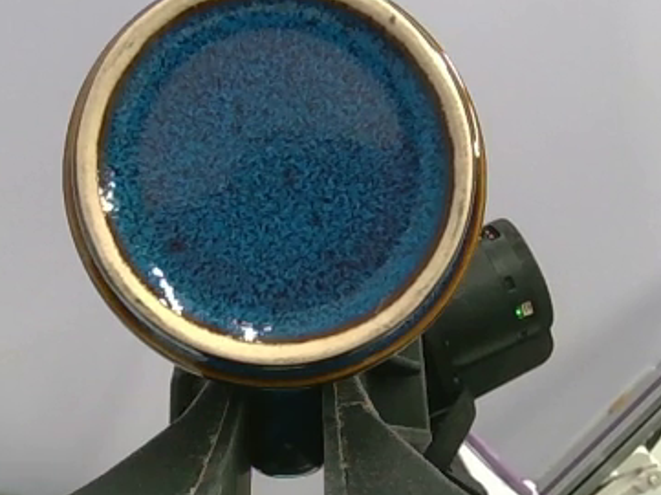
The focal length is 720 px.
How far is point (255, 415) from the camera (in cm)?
12.1
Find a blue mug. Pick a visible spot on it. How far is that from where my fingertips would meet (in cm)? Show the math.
Where the fingertips would meet: pixel (290, 376), depth: about 14.9 cm
Blue mug: pixel (273, 149), depth: about 9.6 cm
Ahead = object depth - fingertip depth = 9.6 - 14.9 = -5.3 cm
Right of the fingertips: about 0.0 cm
Down from the fingertips: about -3.7 cm
Total distance = sqrt(ahead^2 + right^2 + down^2) = sqrt((-5.3)^2 + 0.0^2 + (-3.7)^2) = 6.5 cm
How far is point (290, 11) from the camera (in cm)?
9.8
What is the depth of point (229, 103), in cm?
9.6
